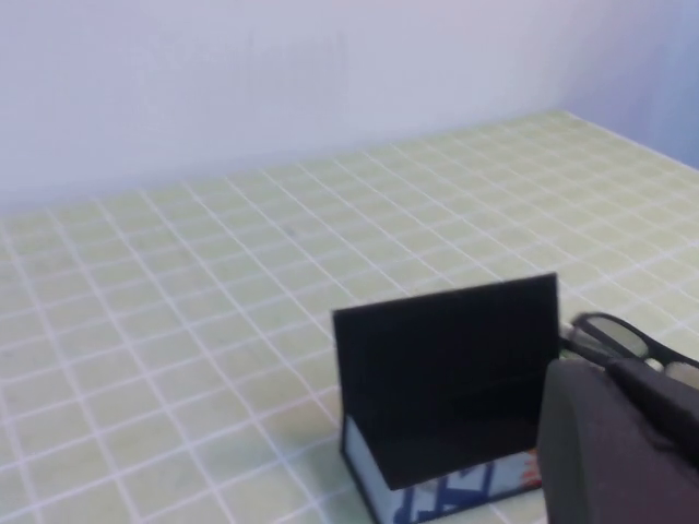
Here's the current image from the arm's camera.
What distance is the spot at pixel (565, 112) from the camera at, in cm? 103.7 centimeters
How far is the spot at pixel (157, 374) from where the picture was taken, in cm? 50.3 centimeters
Report the depth value at the spot at pixel (209, 419). I need it in cm. 46.7 centimeters
how far the spot at pixel (565, 112) from the spot at pixel (209, 419)
I need it in cm. 80.1 centimeters
How far does the camera sit from the spot at pixel (370, 254), in cm? 66.4 centimeters
Which one is closer up, the spot at pixel (220, 212) or the spot at pixel (475, 457)? the spot at pixel (475, 457)
